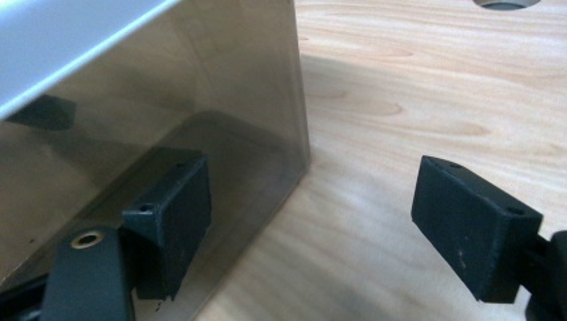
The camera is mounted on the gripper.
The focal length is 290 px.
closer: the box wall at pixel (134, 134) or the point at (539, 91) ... the box wall at pixel (134, 134)
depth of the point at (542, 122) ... 0.16 m
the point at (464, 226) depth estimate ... 0.08 m
